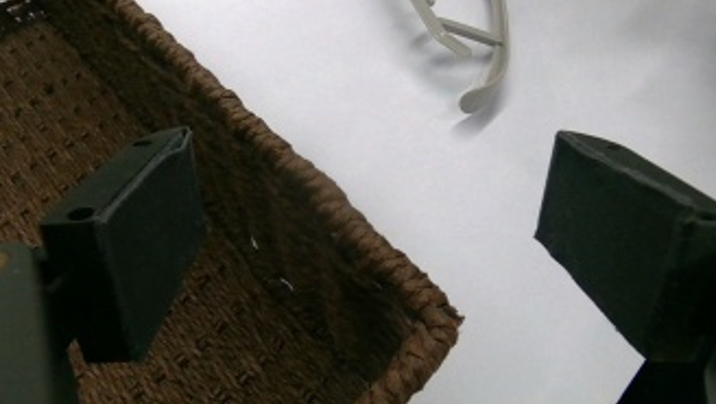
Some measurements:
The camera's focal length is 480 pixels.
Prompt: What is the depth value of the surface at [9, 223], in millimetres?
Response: 248 mm

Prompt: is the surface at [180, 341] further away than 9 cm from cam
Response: yes

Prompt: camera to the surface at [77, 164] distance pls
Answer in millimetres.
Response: 272 mm

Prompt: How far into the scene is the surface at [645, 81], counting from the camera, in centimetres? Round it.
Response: 34 cm

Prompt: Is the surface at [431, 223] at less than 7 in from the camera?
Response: no

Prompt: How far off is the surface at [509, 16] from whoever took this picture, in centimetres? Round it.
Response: 37 cm

